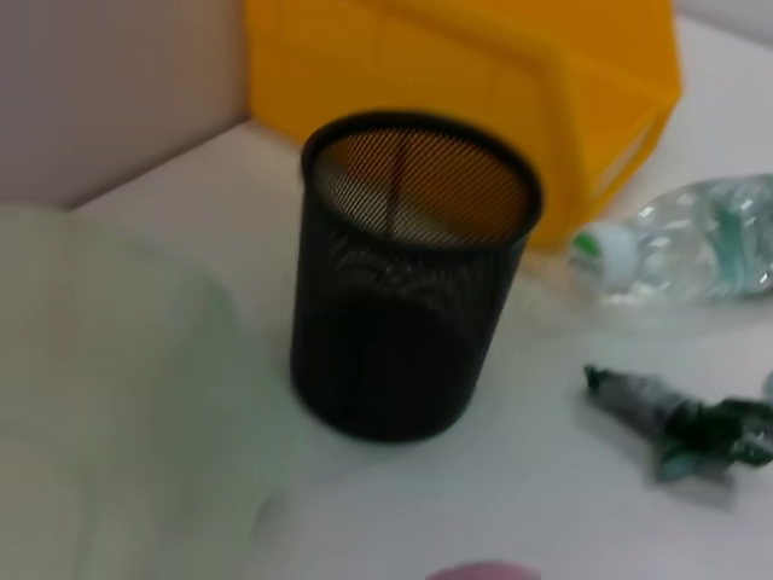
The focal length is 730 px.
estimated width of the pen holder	2.9 inches
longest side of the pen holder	4.9 inches
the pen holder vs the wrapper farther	the wrapper
